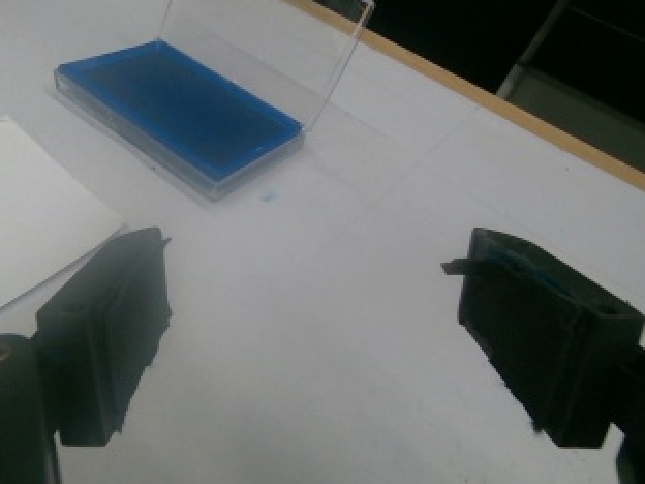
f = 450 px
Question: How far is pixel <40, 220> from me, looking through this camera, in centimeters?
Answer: 19.7cm.

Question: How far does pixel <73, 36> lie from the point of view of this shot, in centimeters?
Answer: 31.6cm.

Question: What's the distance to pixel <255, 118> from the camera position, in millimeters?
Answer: 280mm.

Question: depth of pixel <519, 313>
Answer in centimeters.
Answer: 8.6cm.

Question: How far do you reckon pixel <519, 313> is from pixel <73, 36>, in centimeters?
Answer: 35.9cm.

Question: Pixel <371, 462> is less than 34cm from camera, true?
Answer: Yes.

